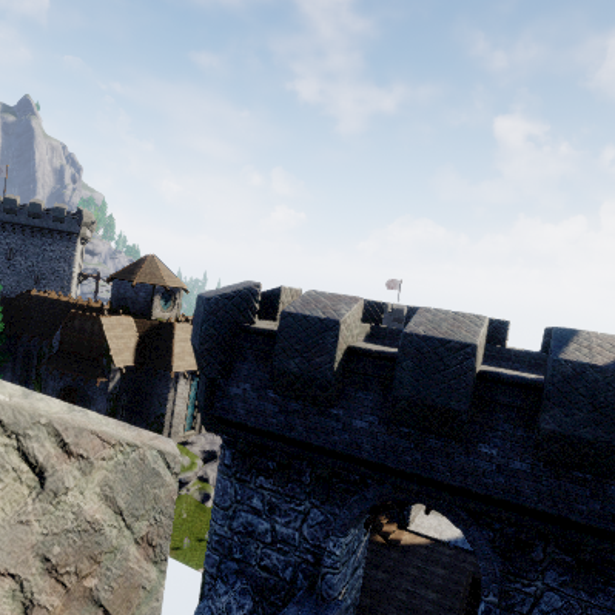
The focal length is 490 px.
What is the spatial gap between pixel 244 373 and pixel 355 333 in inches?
105

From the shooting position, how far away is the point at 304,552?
10.8 meters

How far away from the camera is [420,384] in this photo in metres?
8.92

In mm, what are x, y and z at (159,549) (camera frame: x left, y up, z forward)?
(388, -638, 1280)

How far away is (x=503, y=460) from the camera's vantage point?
8.78m

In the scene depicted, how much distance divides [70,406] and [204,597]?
13079 mm

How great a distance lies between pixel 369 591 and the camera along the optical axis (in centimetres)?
1358

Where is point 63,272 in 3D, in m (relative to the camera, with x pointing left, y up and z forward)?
(29.58, 4.13, 59.77)

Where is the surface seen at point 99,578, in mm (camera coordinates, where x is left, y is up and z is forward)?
(469, -613, 1097)

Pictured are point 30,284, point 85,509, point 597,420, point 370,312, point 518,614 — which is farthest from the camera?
point 30,284

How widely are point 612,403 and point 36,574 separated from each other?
8618mm

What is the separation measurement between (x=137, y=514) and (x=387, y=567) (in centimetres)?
1592

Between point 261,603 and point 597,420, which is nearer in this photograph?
point 597,420

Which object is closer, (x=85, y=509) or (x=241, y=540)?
(x=85, y=509)

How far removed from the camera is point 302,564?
10834 mm

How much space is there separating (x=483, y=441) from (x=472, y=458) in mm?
377

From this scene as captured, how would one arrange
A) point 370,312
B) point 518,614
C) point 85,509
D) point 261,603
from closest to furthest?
point 85,509, point 518,614, point 261,603, point 370,312

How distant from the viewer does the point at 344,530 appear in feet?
34.1

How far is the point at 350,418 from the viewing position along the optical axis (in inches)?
393

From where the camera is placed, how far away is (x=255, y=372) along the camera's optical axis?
35.9 ft

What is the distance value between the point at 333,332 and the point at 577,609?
6522 millimetres

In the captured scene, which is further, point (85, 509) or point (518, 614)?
point (518, 614)

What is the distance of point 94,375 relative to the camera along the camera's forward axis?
3413 cm
